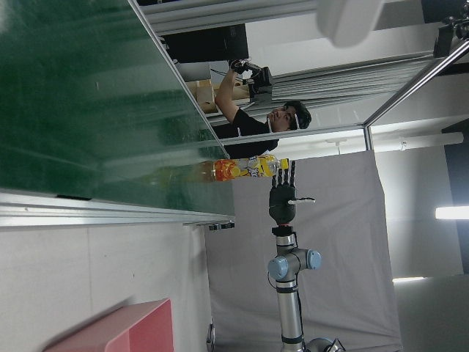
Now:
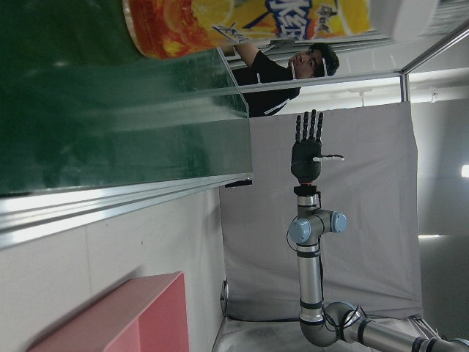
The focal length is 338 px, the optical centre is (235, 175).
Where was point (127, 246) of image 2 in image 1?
[121, 277]
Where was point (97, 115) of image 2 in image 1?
[121, 160]
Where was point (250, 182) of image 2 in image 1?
[233, 225]
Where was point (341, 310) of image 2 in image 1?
[321, 346]
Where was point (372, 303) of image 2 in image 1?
[354, 341]
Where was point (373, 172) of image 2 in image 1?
[345, 214]
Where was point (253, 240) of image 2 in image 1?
[237, 283]
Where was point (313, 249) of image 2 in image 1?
[291, 285]
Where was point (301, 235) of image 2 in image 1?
[279, 271]
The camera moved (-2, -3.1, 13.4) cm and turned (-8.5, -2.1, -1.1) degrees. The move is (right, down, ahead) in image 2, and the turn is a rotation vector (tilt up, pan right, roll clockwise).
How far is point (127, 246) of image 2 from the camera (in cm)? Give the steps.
In image 1: (121, 277)
Lens distortion: small
With the camera's turn undone = (121, 277) rotated by (8.5, 2.1, 1.1) degrees = (137, 221)
Disparity in y = 221 - 246 = -25 px
Pixels from centre = 221 - 175 = 46 px
Depth = (focal length * move down - pixels from centre * move ahead) / disparity = (338 * (-3.1) - 46 * 13.4) / (-25) = (-1047.8 - 616.4) / (-25) = -1664.2 / (-25) = 66.6 cm
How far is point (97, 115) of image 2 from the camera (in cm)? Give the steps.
In image 1: (121, 160)
Lens distortion: small
With the camera's turn undone = (121, 160) rotated by (8.5, 2.1, 1.1) degrees = (134, 107)
Disparity in x = 134 - 97 = 37 px
Pixels from centre = 134 - 235 = -101 px
Depth = (focal length * move right - pixels from centre * move ahead) / disparity = (338 * (-2) - (-101) * 13.4) / 37 = (-676 - (-1353.4)) / 37 = 677.4 / 37 = 18.3 cm
